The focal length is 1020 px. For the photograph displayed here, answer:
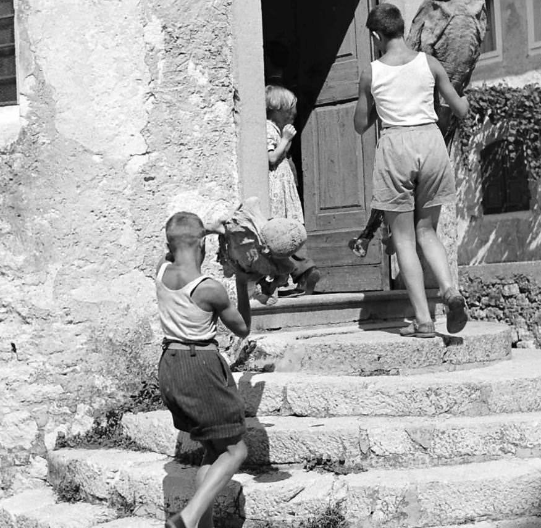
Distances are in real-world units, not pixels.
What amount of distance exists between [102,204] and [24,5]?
4.06ft

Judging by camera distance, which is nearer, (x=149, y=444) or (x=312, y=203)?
(x=149, y=444)

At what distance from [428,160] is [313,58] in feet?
9.77

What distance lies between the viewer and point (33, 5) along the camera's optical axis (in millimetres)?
5867

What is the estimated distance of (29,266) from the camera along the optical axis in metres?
5.83

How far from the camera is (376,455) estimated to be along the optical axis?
462cm

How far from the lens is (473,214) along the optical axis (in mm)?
16739

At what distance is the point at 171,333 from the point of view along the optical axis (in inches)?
165

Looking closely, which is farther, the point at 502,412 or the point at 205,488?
the point at 502,412

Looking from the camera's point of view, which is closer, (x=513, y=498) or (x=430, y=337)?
(x=513, y=498)

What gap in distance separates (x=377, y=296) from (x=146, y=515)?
8.13 ft

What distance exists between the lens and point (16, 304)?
586 centimetres

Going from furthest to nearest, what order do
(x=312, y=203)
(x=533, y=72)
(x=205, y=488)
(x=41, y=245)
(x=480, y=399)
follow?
(x=533, y=72)
(x=312, y=203)
(x=41, y=245)
(x=480, y=399)
(x=205, y=488)

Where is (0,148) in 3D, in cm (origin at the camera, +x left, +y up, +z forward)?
(154, 66, 591)

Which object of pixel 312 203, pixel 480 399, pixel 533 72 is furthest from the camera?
pixel 533 72

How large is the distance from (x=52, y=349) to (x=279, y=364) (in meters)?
1.31

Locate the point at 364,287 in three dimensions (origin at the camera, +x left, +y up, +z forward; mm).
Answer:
(-711, -177, 7696)

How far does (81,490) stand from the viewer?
5.21 m

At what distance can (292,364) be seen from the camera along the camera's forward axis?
5.46m

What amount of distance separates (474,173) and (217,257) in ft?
40.6

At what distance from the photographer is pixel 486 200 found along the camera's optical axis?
1658 centimetres

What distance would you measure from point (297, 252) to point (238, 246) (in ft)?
6.46

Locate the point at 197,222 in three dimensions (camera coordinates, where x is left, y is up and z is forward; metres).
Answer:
(0.30, 0.17, 4.26)
